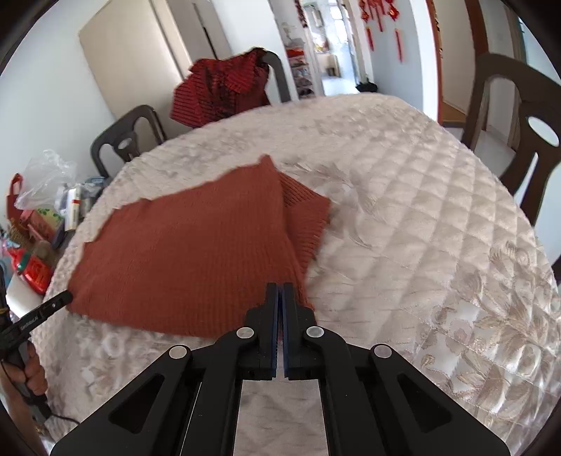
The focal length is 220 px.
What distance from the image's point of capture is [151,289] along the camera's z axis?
0.509ft

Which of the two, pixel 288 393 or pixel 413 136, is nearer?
pixel 288 393

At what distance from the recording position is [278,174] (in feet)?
0.71

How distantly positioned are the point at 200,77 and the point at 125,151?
1.447 feet

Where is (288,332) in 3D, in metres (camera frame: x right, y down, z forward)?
(0.004, 0.038, 0.079)

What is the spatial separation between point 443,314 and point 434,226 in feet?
0.25

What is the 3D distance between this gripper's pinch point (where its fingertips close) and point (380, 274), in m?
0.07

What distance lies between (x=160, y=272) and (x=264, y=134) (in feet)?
0.95

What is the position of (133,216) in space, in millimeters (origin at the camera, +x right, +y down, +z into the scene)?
(-212, -28, 261)

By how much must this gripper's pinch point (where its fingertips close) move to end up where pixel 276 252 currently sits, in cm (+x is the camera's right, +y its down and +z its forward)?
(-0.3, -2.6, 1.2)

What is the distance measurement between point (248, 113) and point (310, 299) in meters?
0.50

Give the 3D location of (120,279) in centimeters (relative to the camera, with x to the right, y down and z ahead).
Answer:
(-16.1, 4.4, 17.4)

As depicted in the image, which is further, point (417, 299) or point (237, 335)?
point (417, 299)

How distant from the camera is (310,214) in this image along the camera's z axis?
170 millimetres

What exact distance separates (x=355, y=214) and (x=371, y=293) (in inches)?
2.88

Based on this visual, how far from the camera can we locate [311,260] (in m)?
0.16

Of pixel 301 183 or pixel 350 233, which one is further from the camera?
pixel 301 183

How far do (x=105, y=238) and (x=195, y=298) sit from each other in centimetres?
23.5

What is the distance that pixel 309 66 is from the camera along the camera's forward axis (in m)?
2.32

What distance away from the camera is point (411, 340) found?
3.92 inches

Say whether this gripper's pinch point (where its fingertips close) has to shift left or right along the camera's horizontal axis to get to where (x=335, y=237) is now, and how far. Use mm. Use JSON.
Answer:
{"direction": "right", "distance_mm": 43}

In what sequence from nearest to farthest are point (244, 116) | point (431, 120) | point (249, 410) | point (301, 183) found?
point (249, 410)
point (301, 183)
point (431, 120)
point (244, 116)

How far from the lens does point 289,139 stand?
1.011 ft

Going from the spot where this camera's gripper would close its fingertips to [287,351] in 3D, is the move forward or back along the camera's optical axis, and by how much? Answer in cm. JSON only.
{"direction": "back", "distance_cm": 5.9}

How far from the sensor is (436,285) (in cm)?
11.5

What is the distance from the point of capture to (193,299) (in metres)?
0.14

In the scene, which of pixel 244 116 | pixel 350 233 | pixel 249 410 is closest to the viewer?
pixel 249 410
